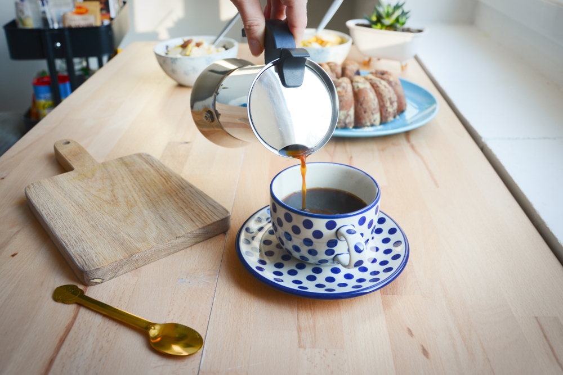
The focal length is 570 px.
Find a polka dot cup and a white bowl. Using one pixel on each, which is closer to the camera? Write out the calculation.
Polka dot cup: at (325, 227), depth ≈ 51.3 cm
White bowl: at (191, 63), depth ≈ 100.9 cm
Comparison: 51.3 < 100.9
Answer: polka dot cup
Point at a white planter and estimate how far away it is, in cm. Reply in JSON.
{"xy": [384, 41], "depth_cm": 114.0}
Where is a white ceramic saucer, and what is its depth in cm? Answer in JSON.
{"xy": [318, 275], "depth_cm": 53.6}
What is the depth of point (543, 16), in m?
1.02
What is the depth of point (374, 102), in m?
0.85
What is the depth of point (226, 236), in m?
0.62
